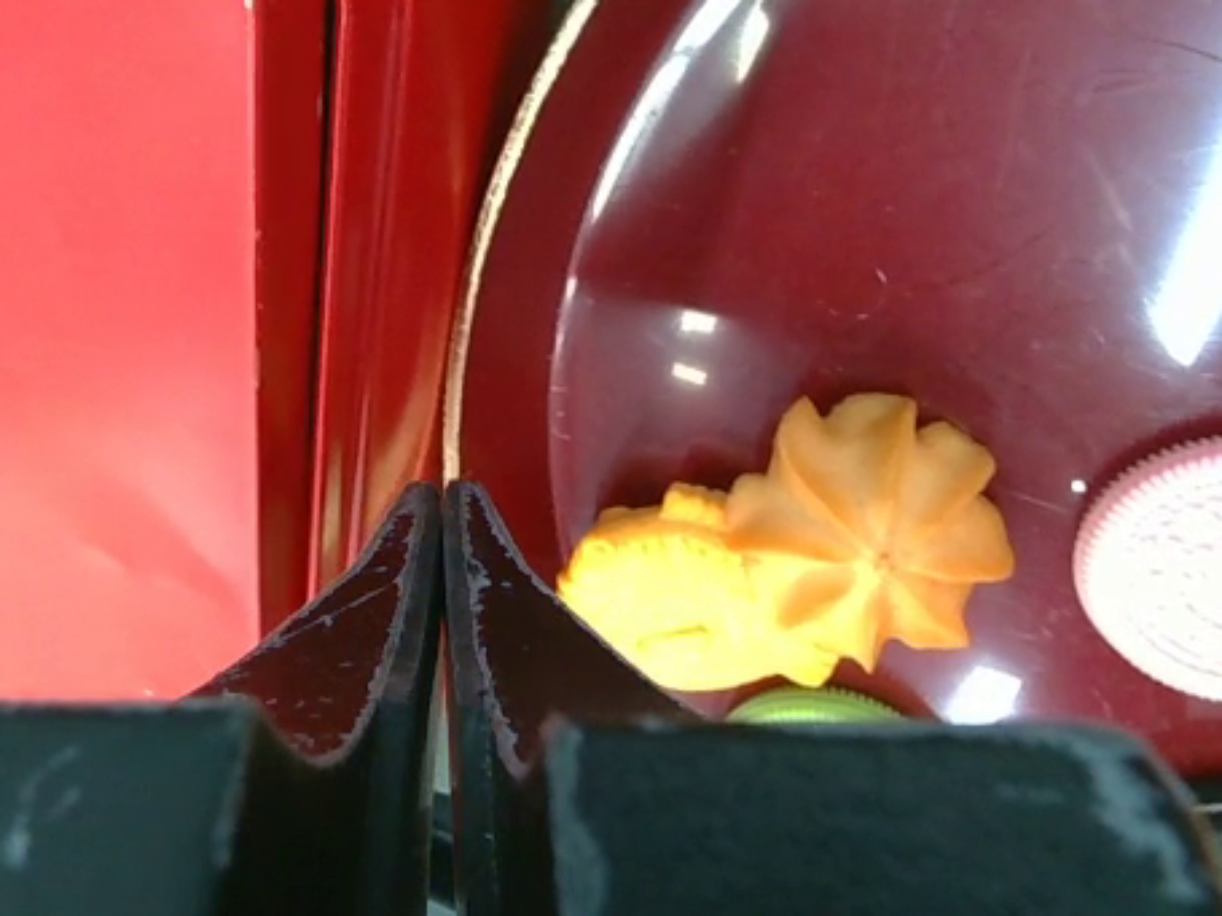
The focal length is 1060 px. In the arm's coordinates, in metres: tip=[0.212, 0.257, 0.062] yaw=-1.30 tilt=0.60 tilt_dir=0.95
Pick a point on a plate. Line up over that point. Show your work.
Plate: pixel (933, 95)
Where the gripper would land: (541, 386)
Gap right in the picture ≈ 0.055 m
Gap up in the picture ≈ 0.054 m
Picture right, in the arm's axes = (cos(yaw), sin(yaw)) = (cos(-1.30), sin(-1.30)) = (0.267, -0.964)
Picture up, in the arm's axes = (-sin(yaw), cos(yaw)) = (0.964, 0.267)
Move = gap right × picture right + gap up × picture up = 0.055 × (0.267, -0.964) + 0.054 × (0.964, 0.267) = (0.067, -0.039) m
Goal = tip + move = (0.212, 0.257) + (0.067, -0.039) = (0.279, 0.218) m
Distance to move = √(0.067² + (-0.039)²) = 0.078 m
Lined up already (within 0.02 m)? 0.078 ≥ 0.02, so no
